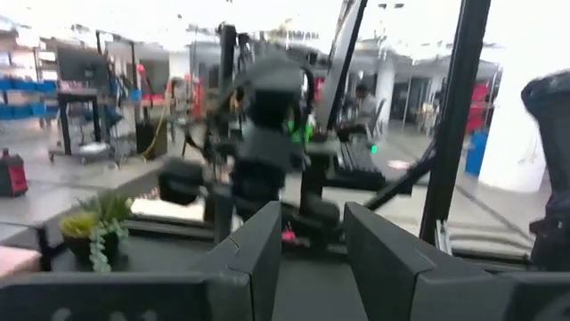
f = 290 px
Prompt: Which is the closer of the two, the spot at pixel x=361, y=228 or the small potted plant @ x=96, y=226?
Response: spot at pixel x=361, y=228

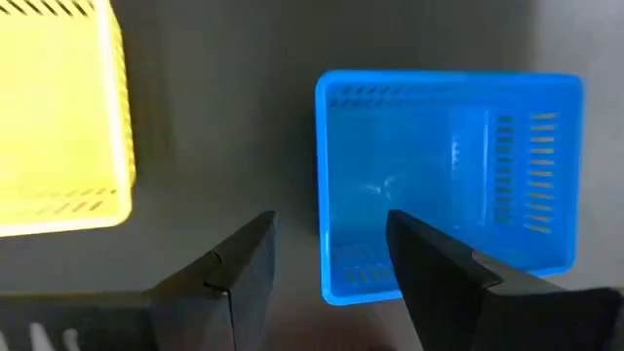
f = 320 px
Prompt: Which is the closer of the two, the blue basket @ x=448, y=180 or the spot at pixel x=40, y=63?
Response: spot at pixel x=40, y=63

